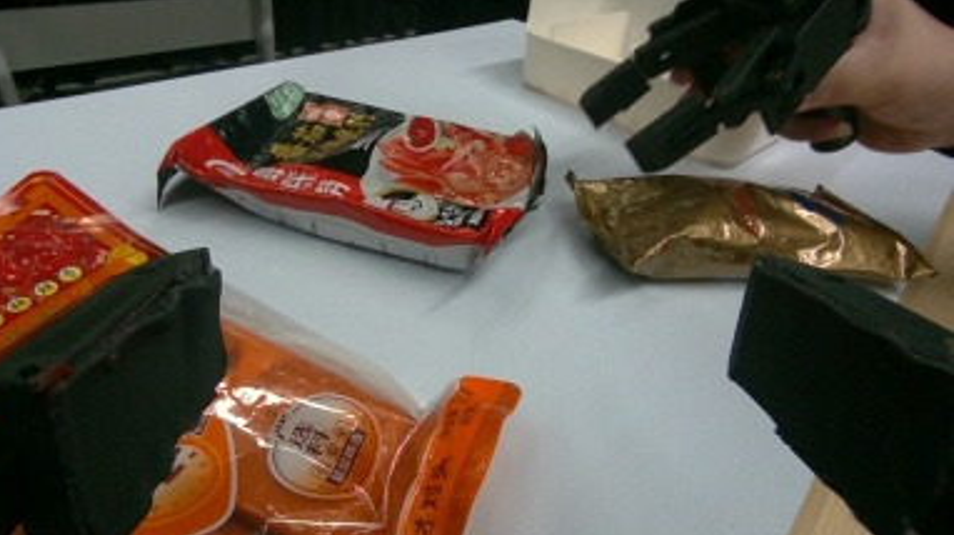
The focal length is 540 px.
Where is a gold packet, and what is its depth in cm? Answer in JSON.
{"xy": [742, 223], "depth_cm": 28.1}
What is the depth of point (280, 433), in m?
0.169
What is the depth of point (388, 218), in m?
0.265
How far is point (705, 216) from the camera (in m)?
0.281
